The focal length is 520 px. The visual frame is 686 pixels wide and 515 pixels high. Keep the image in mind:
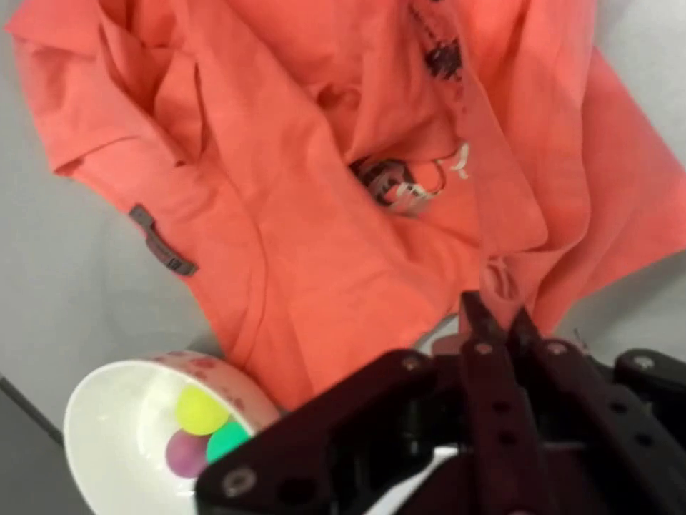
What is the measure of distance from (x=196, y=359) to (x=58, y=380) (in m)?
0.213

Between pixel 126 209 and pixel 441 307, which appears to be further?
pixel 126 209

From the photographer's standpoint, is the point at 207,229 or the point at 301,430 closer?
the point at 301,430

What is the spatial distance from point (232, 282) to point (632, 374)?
0.319 m

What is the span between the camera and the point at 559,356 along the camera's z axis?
12.0 cm

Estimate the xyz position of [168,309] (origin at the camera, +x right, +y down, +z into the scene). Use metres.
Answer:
(-0.139, 0.041, 0.434)

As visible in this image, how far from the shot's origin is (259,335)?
1.298ft

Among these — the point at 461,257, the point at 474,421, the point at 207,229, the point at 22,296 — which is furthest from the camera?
the point at 22,296

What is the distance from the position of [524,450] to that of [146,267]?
0.391 meters

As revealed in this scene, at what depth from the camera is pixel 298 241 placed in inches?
14.34

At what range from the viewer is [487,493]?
73mm

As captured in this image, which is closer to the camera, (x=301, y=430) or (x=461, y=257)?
(x=301, y=430)

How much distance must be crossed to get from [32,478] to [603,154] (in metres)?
1.440

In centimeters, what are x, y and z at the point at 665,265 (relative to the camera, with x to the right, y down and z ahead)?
(18.5, 0.4, 28.5)

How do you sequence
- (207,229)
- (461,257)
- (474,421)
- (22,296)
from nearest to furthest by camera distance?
(474,421) → (461,257) → (207,229) → (22,296)

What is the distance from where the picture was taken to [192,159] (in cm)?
36.4

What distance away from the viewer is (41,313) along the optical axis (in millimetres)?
490

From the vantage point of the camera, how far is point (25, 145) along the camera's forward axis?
1.434 feet

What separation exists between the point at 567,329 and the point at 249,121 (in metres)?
0.231

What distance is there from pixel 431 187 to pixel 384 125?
0.168ft

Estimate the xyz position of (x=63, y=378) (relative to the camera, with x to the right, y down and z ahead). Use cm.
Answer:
(-25.4, 11.0, 50.6)

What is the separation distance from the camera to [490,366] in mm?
115

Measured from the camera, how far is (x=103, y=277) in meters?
0.449
